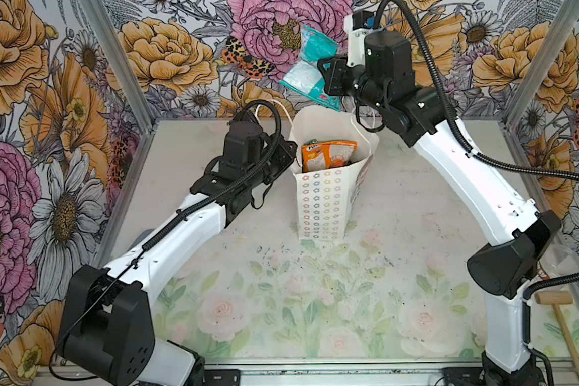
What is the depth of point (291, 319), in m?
0.845
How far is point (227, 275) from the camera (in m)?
0.910
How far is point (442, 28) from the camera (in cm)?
102.5
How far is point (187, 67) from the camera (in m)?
1.127
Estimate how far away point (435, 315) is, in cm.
85.2
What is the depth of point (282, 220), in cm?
100.1
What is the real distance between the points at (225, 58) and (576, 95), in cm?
94.5
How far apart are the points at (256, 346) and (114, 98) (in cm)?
77.7
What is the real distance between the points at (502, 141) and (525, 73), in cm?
21.4
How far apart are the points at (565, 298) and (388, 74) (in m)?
0.707
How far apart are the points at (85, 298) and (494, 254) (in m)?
0.505
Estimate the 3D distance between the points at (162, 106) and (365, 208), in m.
0.729
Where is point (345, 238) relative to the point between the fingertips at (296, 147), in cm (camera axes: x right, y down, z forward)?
11.9, 22.8, 12.7
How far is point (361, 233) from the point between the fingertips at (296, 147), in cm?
30.3
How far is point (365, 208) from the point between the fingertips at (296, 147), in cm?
30.7
